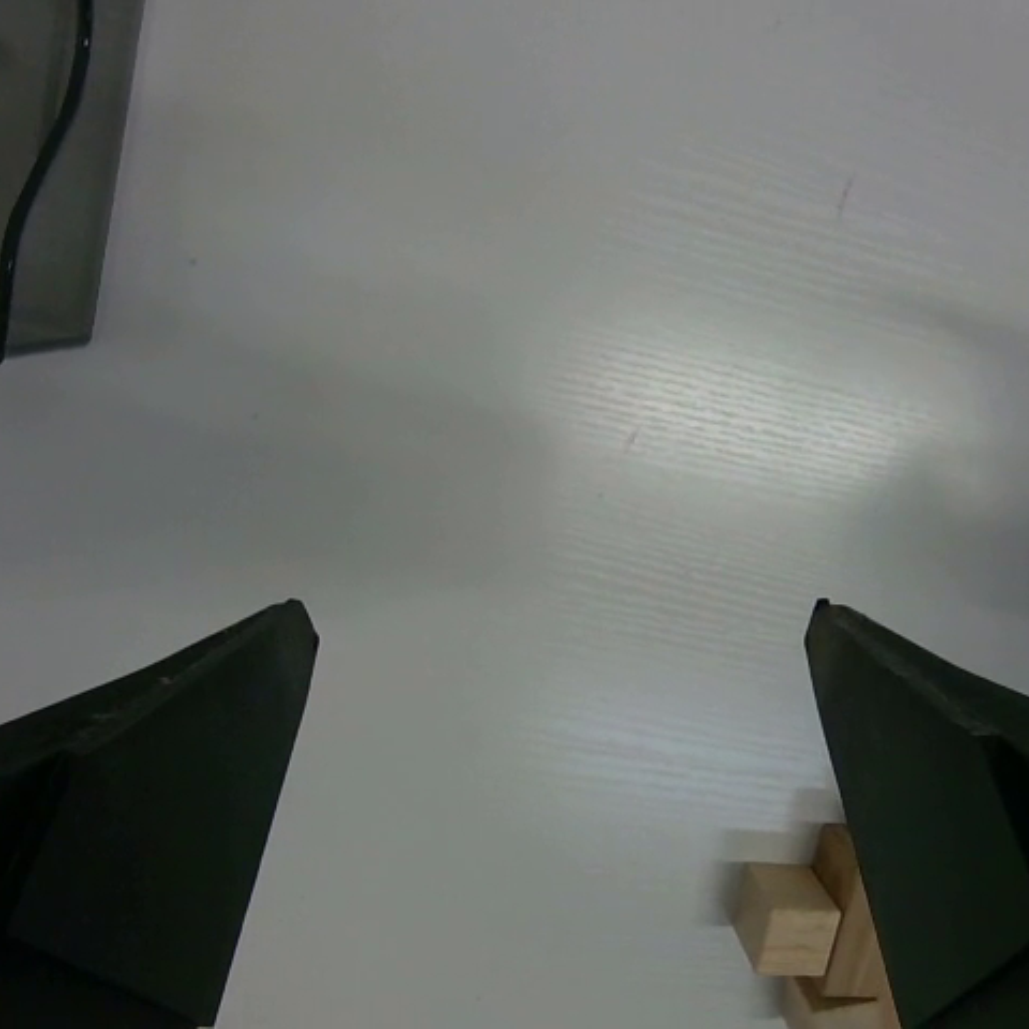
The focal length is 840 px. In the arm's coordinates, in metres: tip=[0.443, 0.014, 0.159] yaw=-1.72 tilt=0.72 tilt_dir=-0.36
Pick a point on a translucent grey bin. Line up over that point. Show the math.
Translucent grey bin: pixel (16, 86)
Going straight down, the gripper lands at: (496, 501)
Error right in the picture ≈ -0.133 m
Error up in the picture ≈ 0.127 m
Picture right, in the arm's axes = (cos(yaw), sin(yaw)) = (cos(-1.72), sin(-1.72)) = (-0.149, -0.989)
Picture up, in the arm's axes = (-sin(yaw), cos(yaw)) = (0.989, -0.149)
Move = error right × picture right + error up × picture up = -0.133 × (-0.149, -0.989) + 0.127 × (0.989, -0.149) = (0.145, 0.113) m
Goal = tip + move = (0.443, 0.014) + (0.145, 0.113) = (0.588, 0.127) m
Distance to move = √(0.145² + 0.113²) = 0.184 m
Lined up already (within 0.02 m)? 0.184 ≥ 0.02, so no
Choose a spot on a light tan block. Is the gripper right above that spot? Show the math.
Light tan block: pixel (787, 916)
Going straight down, the gripper lands at: (496, 501)
Error right in the picture ≈ 0.104 m
Error up in the picture ≈ -0.161 m
Picture right, in the arm's axes = (cos(yaw), sin(yaw)) = (cos(-1.72), sin(-1.72)) = (-0.149, -0.989)
Picture up, in the arm's axes = (-sin(yaw), cos(yaw)) = (0.989, -0.149)
Move = error right × picture right + error up × picture up = 0.104 × (-0.149, -0.989) + (-0.161) × (0.989, -0.149) = (-0.175, -0.079) m
Goal = tip + move = (0.443, 0.014) + (-0.175, -0.079) = (0.268, -0.065) m
Distance to move = √((-0.175)² + (-0.079)²) = 0.192 m
Lined up (within 0.02 m)? 0.192 ≥ 0.02, so no
